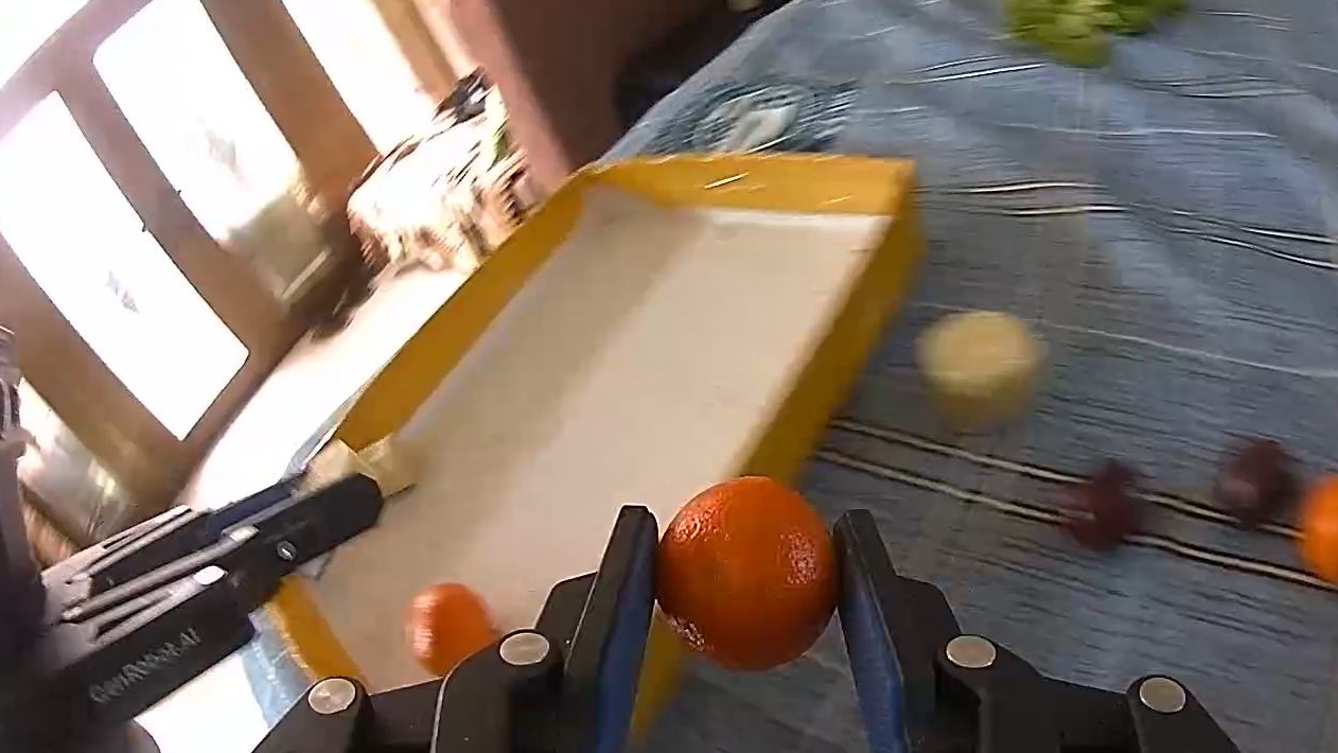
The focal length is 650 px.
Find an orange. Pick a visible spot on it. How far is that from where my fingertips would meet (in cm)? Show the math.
Where the fingertips would meet: pixel (744, 535), depth ≈ 12.9 cm
Orange: pixel (745, 564), depth ≈ 9.8 cm
Forward = object depth - fingertip depth = 9.8 - 12.9 = -3.1 cm
Right of the fingertips ≈ 0.0 cm
Down from the fingertips ≈ -0.4 cm
Total distance = sqrt(forward^2 + right^2 + down^2) = sqrt((-3.1)^2 + 0.0^2 + (-0.4)^2) = 3.1 cm
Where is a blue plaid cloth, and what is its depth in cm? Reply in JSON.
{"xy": [1234, 244], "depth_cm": 22.1}
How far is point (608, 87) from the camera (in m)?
1.380
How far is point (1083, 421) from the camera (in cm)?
20.5
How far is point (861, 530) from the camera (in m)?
0.105
